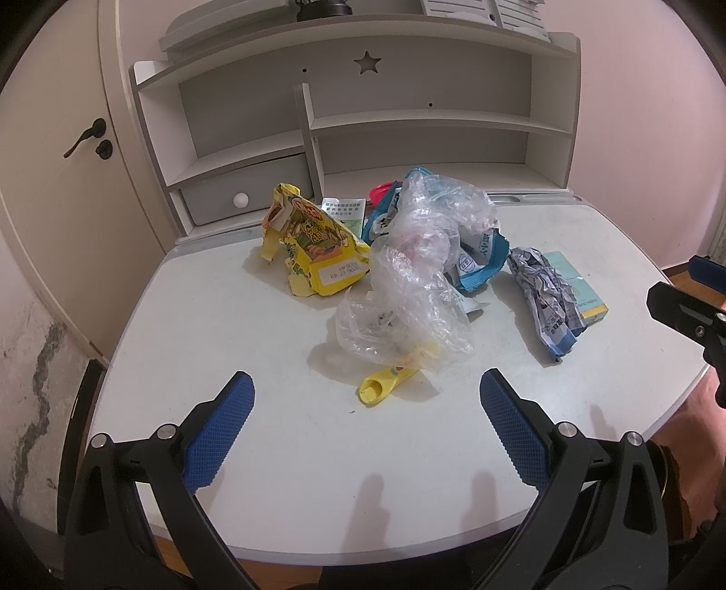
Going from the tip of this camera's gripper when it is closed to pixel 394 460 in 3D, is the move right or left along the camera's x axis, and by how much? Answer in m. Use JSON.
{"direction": "right", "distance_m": 0.021}

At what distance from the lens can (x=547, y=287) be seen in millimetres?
221

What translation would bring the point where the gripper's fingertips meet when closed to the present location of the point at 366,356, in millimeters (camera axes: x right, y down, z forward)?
(2, 11, 75)

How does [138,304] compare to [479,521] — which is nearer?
[479,521]

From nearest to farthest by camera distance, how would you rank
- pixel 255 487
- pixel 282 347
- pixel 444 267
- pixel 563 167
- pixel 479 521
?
1. pixel 479 521
2. pixel 255 487
3. pixel 444 267
4. pixel 282 347
5. pixel 563 167

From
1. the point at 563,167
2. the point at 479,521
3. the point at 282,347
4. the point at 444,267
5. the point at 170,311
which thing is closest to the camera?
the point at 479,521

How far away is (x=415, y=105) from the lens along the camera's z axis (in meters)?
0.46

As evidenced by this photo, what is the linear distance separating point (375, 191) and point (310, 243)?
6.47 inches

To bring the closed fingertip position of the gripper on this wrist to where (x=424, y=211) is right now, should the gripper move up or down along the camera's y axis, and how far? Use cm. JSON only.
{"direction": "up", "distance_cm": 10.4}

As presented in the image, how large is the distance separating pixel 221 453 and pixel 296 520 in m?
0.12

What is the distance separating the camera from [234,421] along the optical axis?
0.280ft

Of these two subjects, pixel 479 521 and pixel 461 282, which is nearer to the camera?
pixel 479 521

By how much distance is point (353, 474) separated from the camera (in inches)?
6.34

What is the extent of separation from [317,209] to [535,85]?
0.60 meters

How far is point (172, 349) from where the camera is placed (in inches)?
9.89

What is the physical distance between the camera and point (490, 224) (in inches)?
9.45

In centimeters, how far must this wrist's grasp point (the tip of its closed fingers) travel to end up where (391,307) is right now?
7.3

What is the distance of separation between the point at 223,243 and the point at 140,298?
0.16 metres

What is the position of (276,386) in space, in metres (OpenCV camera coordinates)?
(-0.073, 0.075, 0.216)

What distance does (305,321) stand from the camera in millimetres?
265

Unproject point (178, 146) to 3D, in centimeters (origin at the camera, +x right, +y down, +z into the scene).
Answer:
(-35.4, -28.3, 38.6)

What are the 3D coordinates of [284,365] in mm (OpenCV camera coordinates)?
(-69, 61, 230)

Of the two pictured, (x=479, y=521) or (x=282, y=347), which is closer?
(x=479, y=521)

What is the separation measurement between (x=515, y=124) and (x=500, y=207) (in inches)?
6.43

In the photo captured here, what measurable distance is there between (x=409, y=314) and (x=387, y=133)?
1.515ft

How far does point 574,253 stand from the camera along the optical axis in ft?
0.98

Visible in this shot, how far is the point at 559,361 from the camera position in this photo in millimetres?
199
